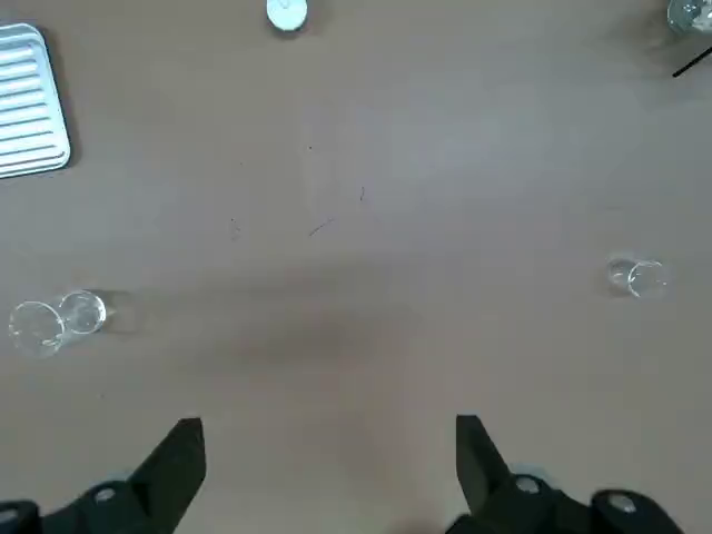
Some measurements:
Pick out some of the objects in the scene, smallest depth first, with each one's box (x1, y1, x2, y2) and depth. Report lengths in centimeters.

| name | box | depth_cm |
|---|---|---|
| small clear glass | [607, 257, 670, 298] | 60.9 |
| white ridged tray | [0, 23, 70, 178] | 62.7 |
| small clear glass | [9, 290, 107, 358] | 67.8 |

